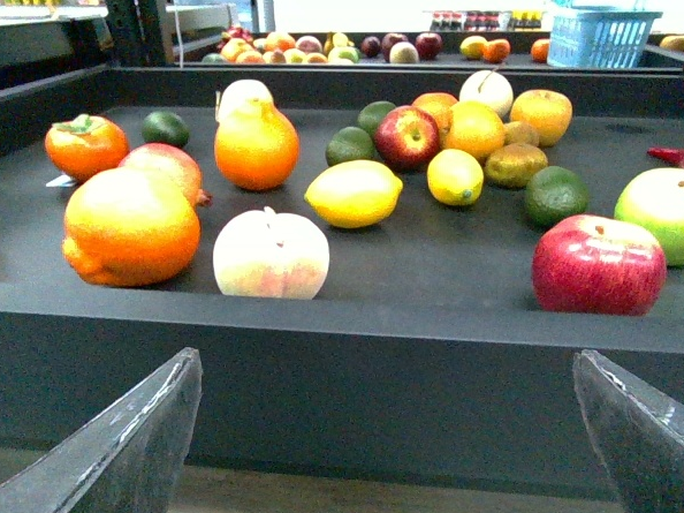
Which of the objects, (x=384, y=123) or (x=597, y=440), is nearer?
(x=597, y=440)

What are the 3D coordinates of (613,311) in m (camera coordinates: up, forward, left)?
(-0.033, 0.269, -0.162)

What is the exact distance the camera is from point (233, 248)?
11.71 inches

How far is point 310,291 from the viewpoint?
1.036ft

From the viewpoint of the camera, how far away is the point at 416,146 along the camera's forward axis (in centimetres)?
55.7

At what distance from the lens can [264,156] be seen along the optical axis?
0.50m

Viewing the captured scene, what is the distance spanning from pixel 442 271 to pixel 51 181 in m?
0.48

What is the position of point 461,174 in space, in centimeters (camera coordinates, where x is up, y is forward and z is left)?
(8.4, 47.4, -12.3)

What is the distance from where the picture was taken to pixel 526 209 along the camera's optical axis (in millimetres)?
464

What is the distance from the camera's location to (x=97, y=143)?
525 mm

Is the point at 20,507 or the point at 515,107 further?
the point at 515,107

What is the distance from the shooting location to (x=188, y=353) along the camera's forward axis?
9.5cm

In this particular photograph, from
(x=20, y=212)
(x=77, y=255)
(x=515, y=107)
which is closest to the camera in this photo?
(x=77, y=255)

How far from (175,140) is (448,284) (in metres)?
0.46

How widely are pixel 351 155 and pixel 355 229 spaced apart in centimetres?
13.9

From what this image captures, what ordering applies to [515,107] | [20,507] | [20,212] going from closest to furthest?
1. [20,507]
2. [20,212]
3. [515,107]

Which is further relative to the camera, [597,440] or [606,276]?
[606,276]

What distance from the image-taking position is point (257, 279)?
0.958 ft

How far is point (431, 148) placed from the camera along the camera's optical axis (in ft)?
1.84

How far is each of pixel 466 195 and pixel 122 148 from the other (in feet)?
1.33

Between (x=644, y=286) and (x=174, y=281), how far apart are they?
32.0 centimetres

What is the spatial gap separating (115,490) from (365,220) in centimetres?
38.3

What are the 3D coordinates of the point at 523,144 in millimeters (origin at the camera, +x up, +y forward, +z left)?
(136, 556, -221)
